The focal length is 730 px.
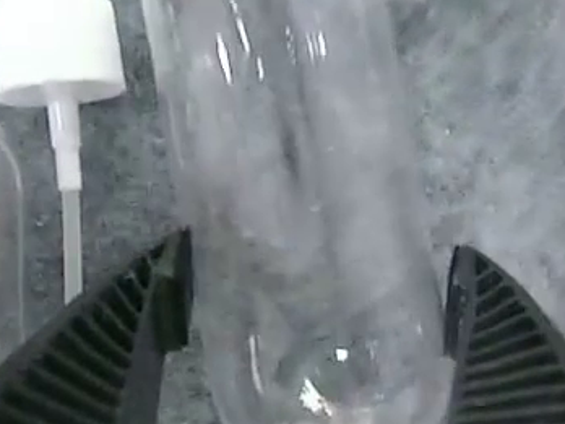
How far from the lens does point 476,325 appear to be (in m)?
0.111

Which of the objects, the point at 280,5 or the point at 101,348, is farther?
the point at 280,5

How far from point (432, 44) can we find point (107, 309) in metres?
0.084

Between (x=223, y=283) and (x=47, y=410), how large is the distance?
0.163 ft

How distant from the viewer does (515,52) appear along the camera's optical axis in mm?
150

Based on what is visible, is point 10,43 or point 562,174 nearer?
point 10,43

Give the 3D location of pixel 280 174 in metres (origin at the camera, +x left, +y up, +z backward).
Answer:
(0.000, 0.007, -0.134)

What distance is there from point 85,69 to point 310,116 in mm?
41

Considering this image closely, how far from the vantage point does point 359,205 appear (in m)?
0.135

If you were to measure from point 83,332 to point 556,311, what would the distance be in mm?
96

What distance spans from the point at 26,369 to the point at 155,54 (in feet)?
0.229

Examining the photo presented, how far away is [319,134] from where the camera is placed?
13.3 cm

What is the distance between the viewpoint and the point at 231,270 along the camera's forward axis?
0.136m

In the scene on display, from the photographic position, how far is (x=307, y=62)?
0.435 feet

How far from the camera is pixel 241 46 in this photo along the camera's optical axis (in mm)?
133

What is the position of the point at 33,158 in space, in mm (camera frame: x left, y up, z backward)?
(48, 10, -142)

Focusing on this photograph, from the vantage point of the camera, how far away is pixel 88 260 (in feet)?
0.470

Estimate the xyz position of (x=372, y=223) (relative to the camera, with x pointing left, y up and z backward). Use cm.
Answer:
(-1.7, -0.2, -13.6)

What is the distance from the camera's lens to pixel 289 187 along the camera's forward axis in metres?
0.134

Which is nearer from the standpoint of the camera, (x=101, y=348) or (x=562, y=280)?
(x=101, y=348)

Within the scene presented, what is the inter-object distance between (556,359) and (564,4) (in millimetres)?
83
